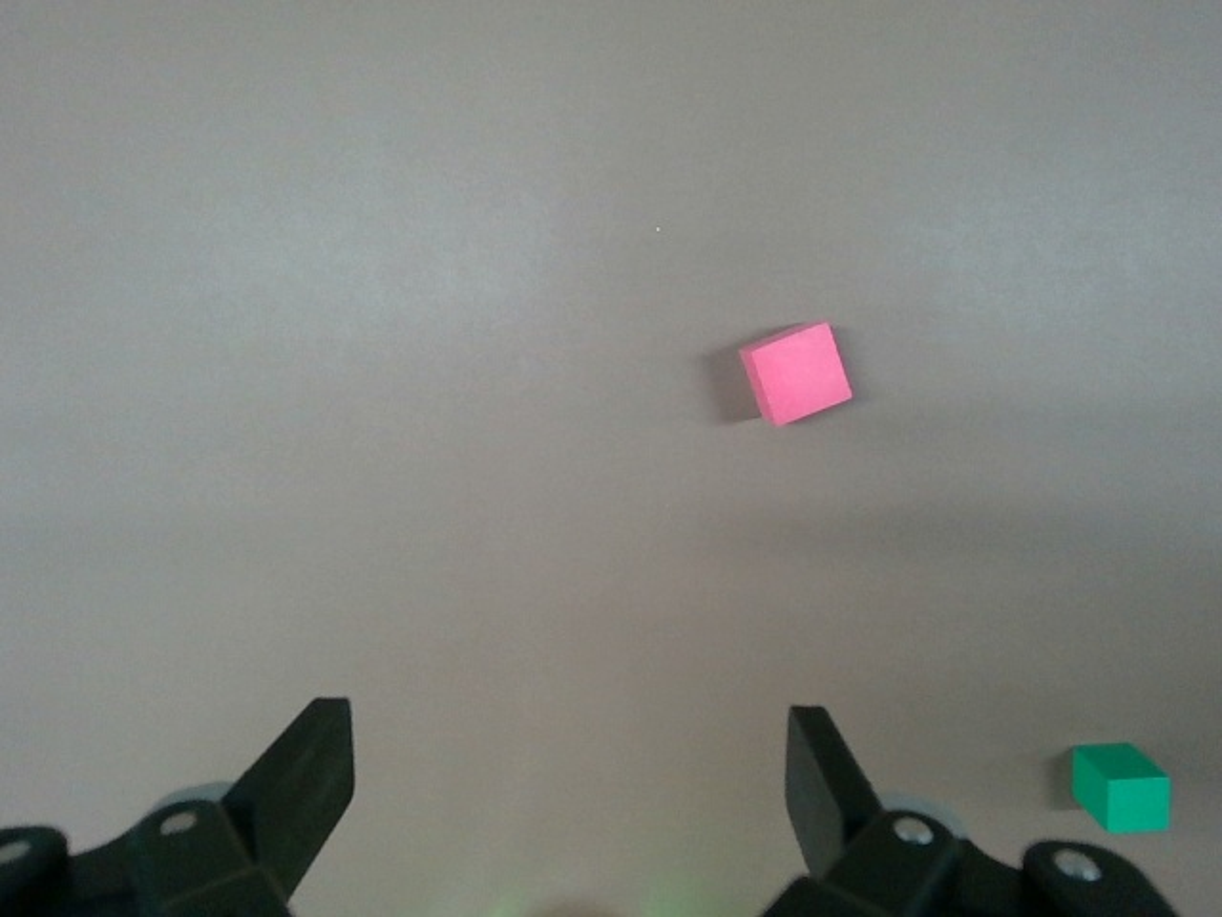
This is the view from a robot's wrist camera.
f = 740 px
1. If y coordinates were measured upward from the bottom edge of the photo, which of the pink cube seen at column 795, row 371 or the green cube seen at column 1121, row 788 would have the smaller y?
the green cube
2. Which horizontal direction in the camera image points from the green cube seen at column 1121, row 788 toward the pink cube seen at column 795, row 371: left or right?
left
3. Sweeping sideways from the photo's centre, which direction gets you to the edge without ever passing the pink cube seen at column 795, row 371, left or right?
left
